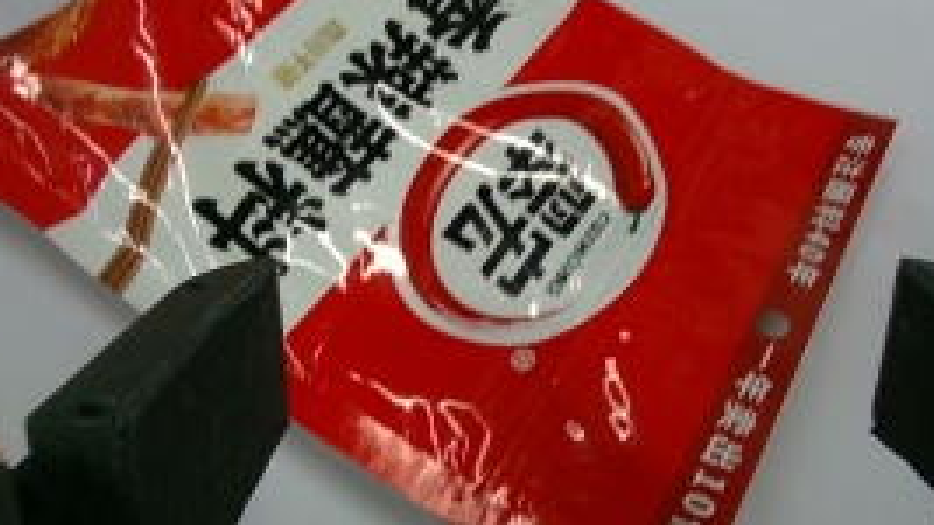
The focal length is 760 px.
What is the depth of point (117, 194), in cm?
17.6
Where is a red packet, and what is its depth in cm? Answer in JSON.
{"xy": [334, 96], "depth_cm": 20.0}
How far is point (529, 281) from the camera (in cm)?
18.4
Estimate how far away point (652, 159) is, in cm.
20.8
